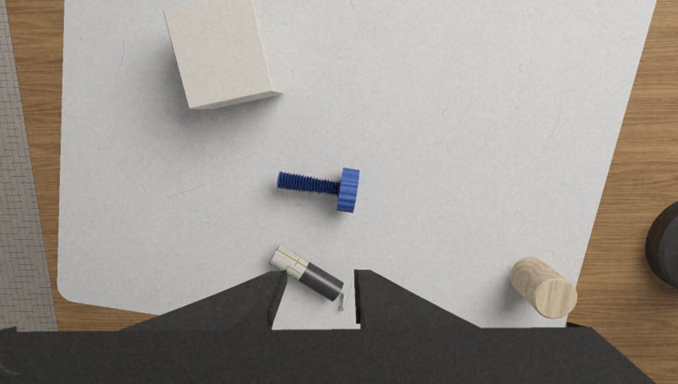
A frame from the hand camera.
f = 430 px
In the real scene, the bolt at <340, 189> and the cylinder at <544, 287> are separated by 0.185 m, point to point.
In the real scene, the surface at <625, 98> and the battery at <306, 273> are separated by 0.320 m, point to point.
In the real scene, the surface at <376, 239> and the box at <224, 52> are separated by 0.209 m, point to point.
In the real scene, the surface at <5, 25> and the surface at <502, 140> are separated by 1.221 m, point to point.
